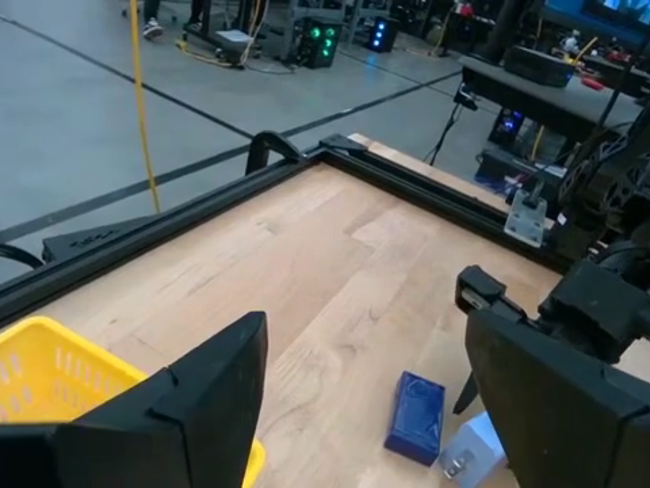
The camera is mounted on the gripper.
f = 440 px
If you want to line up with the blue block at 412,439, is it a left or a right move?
right
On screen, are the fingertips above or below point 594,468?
above
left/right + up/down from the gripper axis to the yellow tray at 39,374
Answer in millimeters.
173 millimeters to the left, 97 millimeters down
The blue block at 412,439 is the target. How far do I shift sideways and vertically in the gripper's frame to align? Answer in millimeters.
48 millimeters to the right, 164 millimeters down
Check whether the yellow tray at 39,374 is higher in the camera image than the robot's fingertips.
no
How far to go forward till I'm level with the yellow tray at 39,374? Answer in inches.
4.4 inches
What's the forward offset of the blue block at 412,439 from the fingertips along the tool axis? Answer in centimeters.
13.4 centimeters
